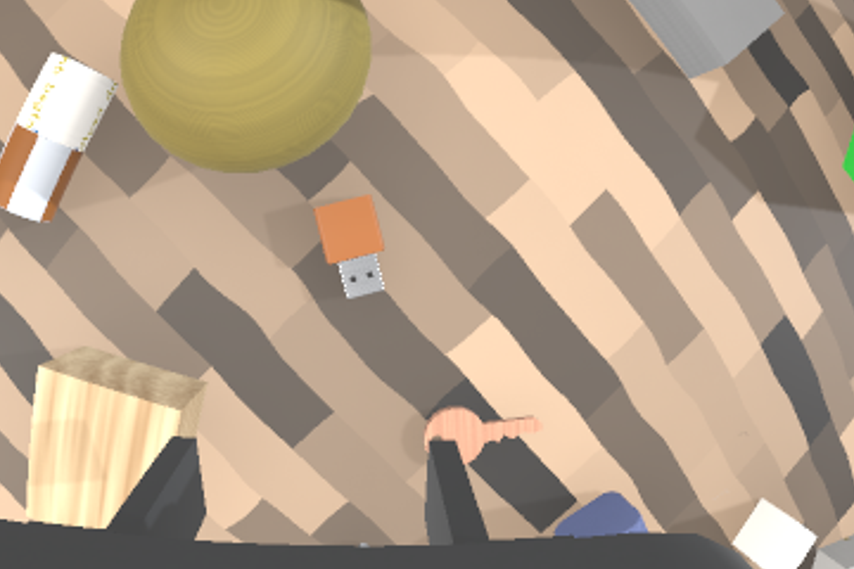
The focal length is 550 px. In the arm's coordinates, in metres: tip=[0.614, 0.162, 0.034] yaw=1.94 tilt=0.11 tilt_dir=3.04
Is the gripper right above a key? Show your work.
Key: pixel (473, 430)
Spot straight below the gripper: (321, 391)
Error right in the picture ≈ 0.052 m
Error up in the picture ≈ -0.014 m
Picture right, in the arm's axes = (cos(yaw), sin(yaw)) = (cos(1.94), sin(1.94)) = (-0.361, 0.933)
Picture up, in the arm's axes = (-sin(yaw), cos(yaw)) = (-0.933, -0.361)
Move = error right × picture right + error up × picture up = 0.052 × (-0.361, 0.933) + (-0.014) × (-0.933, -0.361) = (-0.006, 0.054) m
Goal = tip + move = (0.614, 0.162) + (-0.006, 0.054) = (0.608, 0.216) m
Distance to move = √((-0.006)² + 0.054²) = 0.054 m
Lined up (within 0.02 m)? 0.054 ≥ 0.02, so no
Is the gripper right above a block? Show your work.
Block: pixel (100, 432)
Spot straight below the gripper: (321, 391)
Error right in the picture ≈ -0.063 m
Error up in the picture ≈ -0.003 m
Picture right, in the arm's axes = (cos(yaw), sin(yaw)) = (cos(1.94), sin(1.94)) = (-0.361, 0.933)
Picture up, in the arm's axes = (-sin(yaw), cos(yaw)) = (-0.933, -0.361)
Move = error right × picture right + error up × picture up = -0.063 × (-0.361, 0.933) + (-0.003) × (-0.933, -0.361) = (0.026, -0.058) m
Goal = tip + move = (0.614, 0.162) + (0.026, -0.058) = (0.640, 0.104) m
Distance to move = √(0.026² + (-0.058)²) = 0.064 m
Lined up (within 0.02 m)? 0.064 ≥ 0.02, so no
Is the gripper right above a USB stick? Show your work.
USB stick: pixel (352, 243)
Spot straight below the gripper: (321, 391)
Error right in the picture ≈ 0.010 m
Error up in the picture ≈ 0.049 m
Picture right, in the arm's axes = (cos(yaw), sin(yaw)) = (cos(1.94), sin(1.94)) = (-0.361, 0.933)
Picture up, in the arm's axes = (-sin(yaw), cos(yaw)) = (-0.933, -0.361)
Move = error right × picture right + error up × picture up = 0.010 × (-0.361, 0.933) + 0.049 × (-0.933, -0.361) = (-0.049, -0.008) m
Goal = tip + move = (0.614, 0.162) + (-0.049, -0.008) = (0.565, 0.154) m
Distance to move = √((-0.049)² + (-0.008)²) = 0.050 m
Lined up (within 0.02 m)? 0.050 ≥ 0.02, so no
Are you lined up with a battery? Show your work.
Battery: pixel (51, 138)
Spot straight below the gripper: (321, 391)
Error right in the picture ≈ -0.081 m
Error up in the picture ≈ 0.084 m
Picture right, in the arm's axes = (cos(yaw), sin(yaw)) = (cos(1.94), sin(1.94)) = (-0.361, 0.933)
Picture up, in the arm's axes = (-sin(yaw), cos(yaw)) = (-0.933, -0.361)
Move = error right × picture right + error up × picture up = -0.081 × (-0.361, 0.933) + 0.084 × (-0.933, -0.361) = (-0.049, -0.106) m
Goal = tip + move = (0.614, 0.162) + (-0.049, -0.106) = (0.565, 0.056) m
Distance to move = √((-0.049)² + (-0.106)²) = 0.117 m
Lined up (within 0.02 m)? 0.117 ≥ 0.02, so no
